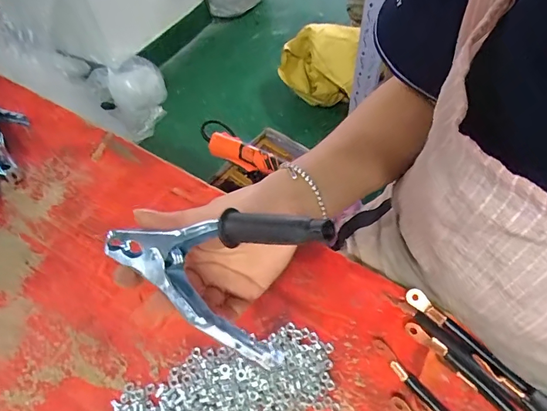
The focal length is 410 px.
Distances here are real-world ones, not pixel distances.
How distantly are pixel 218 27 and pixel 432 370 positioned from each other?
2163 millimetres

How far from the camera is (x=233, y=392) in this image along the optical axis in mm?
327

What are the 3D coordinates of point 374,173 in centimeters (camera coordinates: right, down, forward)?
(8.8, -2.8, 35.4)

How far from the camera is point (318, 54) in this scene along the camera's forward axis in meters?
1.54

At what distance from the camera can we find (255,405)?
0.32 metres

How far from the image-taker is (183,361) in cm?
34.8

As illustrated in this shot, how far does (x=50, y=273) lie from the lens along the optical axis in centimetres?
40.6

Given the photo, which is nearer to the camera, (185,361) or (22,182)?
(185,361)

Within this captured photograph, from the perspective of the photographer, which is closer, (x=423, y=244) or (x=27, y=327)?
(x=423, y=244)

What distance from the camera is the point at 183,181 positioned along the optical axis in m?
0.46

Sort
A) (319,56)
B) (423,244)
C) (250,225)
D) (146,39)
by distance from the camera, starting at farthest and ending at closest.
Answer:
(146,39) → (319,56) → (423,244) → (250,225)

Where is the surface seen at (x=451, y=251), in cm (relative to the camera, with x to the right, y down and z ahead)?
(10.5, 2.7, 24.0)

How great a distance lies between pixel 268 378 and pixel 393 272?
17.2 centimetres

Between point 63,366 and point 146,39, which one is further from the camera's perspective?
point 146,39

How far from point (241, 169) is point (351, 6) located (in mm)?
1262

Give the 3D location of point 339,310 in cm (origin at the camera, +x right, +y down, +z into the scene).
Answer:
(6.0, 9.5, 36.8)

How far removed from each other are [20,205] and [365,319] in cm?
38.7

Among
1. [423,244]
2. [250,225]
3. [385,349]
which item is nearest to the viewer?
[250,225]

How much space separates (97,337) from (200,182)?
0.608ft

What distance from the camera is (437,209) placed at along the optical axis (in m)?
0.23

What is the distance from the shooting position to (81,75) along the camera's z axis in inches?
70.78

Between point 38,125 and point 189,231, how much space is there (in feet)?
1.40

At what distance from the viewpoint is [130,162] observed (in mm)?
482
